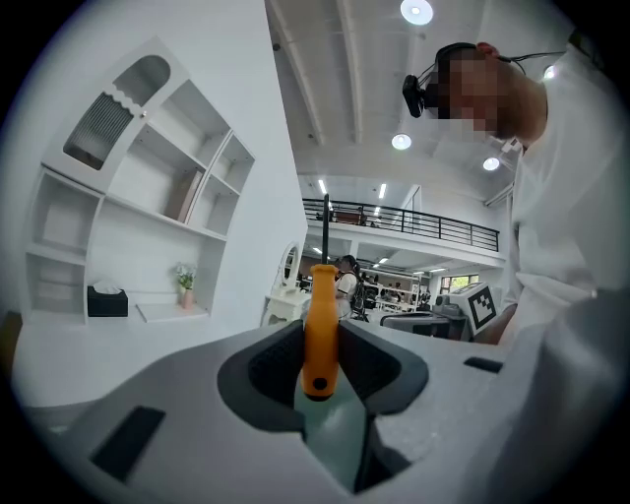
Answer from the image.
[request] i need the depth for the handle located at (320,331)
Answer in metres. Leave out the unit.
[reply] 0.09
